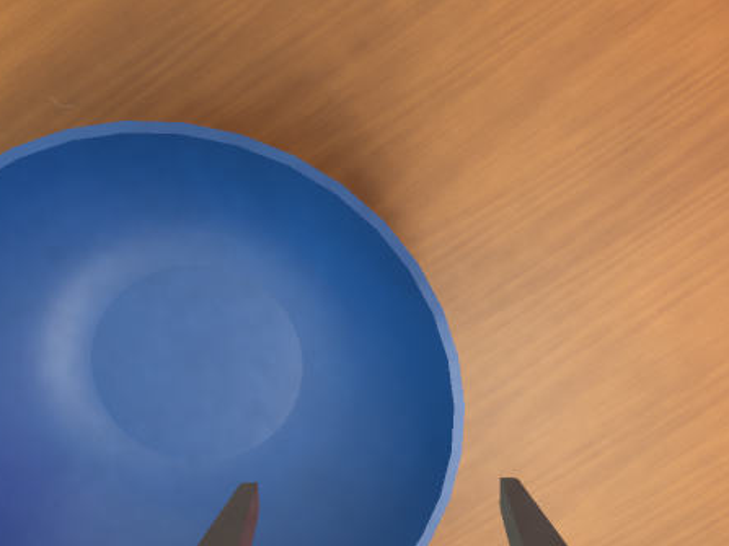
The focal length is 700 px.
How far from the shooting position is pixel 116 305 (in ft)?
0.77

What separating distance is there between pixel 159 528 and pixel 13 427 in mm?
59

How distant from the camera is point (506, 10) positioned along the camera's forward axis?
21.6 centimetres

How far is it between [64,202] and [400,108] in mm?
106

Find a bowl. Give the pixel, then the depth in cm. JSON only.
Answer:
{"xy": [155, 380], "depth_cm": 24.3}

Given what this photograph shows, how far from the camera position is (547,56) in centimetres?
21.9

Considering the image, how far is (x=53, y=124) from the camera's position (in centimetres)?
22.4

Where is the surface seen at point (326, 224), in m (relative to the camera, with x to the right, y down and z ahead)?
(-0.011, -0.014, 0.207)

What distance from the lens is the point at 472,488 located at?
0.26 metres

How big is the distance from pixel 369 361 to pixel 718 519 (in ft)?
0.48

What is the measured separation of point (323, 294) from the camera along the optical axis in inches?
9.09

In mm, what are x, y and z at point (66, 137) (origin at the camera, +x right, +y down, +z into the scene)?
(-76, -35, 180)

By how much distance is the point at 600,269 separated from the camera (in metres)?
0.24

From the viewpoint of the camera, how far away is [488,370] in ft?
0.81

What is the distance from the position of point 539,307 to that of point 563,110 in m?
0.07
